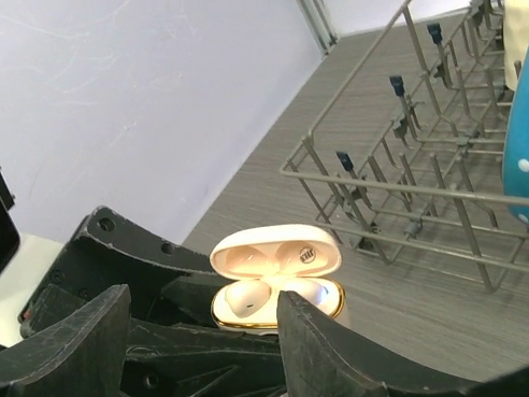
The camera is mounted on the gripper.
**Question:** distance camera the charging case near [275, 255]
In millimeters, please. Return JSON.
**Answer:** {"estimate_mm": 163}

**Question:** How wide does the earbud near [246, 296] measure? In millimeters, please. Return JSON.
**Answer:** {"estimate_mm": 16}

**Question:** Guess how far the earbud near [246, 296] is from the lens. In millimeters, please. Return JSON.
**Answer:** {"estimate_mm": 163}

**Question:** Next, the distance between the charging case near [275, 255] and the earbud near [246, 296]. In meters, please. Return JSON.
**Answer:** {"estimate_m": 0.019}

